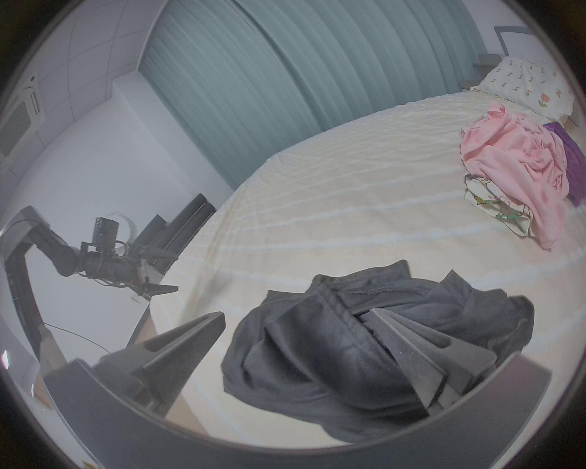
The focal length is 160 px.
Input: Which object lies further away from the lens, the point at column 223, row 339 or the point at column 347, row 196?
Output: point at column 347, row 196
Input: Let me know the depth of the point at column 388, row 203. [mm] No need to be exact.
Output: 254
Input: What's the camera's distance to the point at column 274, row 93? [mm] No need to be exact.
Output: 1149
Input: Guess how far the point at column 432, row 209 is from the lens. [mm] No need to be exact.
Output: 194
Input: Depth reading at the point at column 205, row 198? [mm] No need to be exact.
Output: 2124
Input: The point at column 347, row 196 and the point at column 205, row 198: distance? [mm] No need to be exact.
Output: 2321
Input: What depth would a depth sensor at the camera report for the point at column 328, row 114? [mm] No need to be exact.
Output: 1154
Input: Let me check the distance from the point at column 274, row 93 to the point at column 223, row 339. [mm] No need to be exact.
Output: 1746
